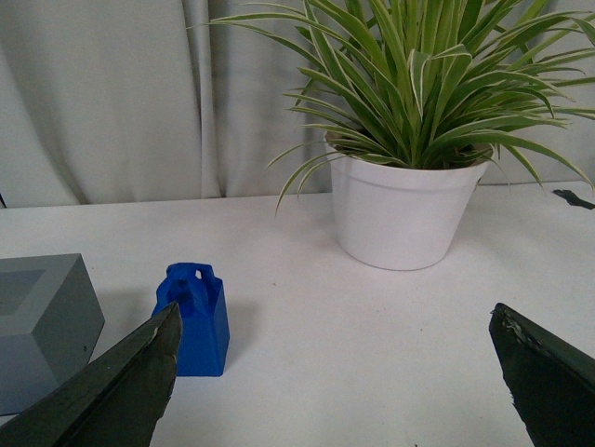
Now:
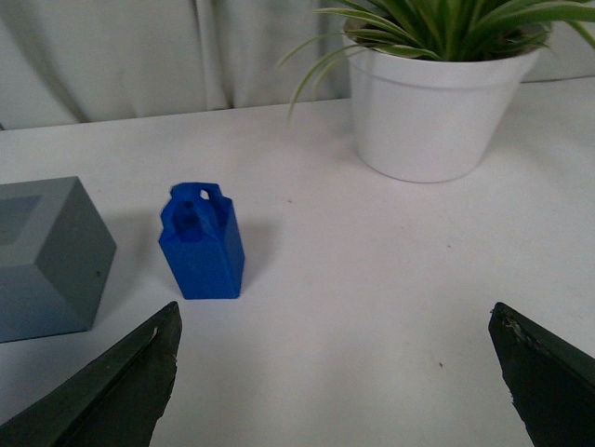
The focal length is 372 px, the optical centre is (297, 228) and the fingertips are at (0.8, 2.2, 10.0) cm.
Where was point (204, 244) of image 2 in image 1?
[195, 320]
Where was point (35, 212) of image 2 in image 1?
[37, 285]
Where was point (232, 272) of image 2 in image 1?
[218, 349]
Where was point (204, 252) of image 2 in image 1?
[193, 328]
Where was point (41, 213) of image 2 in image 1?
[42, 286]
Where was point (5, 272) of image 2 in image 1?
[0, 341]
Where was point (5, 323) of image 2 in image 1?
out of view
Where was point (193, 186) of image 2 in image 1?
[189, 266]
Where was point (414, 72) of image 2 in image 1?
[384, 175]
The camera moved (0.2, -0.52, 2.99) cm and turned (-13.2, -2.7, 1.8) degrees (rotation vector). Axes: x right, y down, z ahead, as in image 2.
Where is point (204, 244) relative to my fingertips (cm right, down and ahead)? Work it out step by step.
In image 1: (195, 320)
Lens distortion: small, but the shift is too small to rely on once the turn is undone
Depth by eye ≈ 24.7 cm
Right of the camera = (x - centre x) × depth / focal length = (204 - 297) × 24.7 / 372 = -6.2 cm
Down from the camera = (y - centre y) × depth / focal length = (244 - 228) × 24.7 / 372 = 1.1 cm
Offset = (right, down, depth) - fingertips = (-6.2, 1.1, 24.7) - (0.8, 2.2, 10.0) = (-7.0, -1.1, 14.7) cm
Between the fingers? no
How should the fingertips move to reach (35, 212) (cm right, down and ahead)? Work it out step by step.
In image 1: (37, 285)
Lens distortion: small
Corrected for the turn = (37, 285) rotated by (13.2, 2.7, -1.8) degrees = (65, 206)
Parallax in x = 65 - 35 = 30 px
Pixels from centre = 65 - 297 = -232 px
Depth = (focal length × move right - pixels from centre × move ahead) / parallax = (372 × 0.2 - (-232) × 2.99) / 30 = (74.4 - (-693.68)) / 30 = 768.08 / 30 = 25.6 cm
Right of the camera ≈ -18.3 cm
Down from the camera ≈ -1.1 cm
Offset = (right, down, depth) - fingertips = (-18.3, -1.1, 25.6) - (0.8, 2.2, 10.0) = (-19.1, -3.3, 15.6) cm
Between the fingers? no
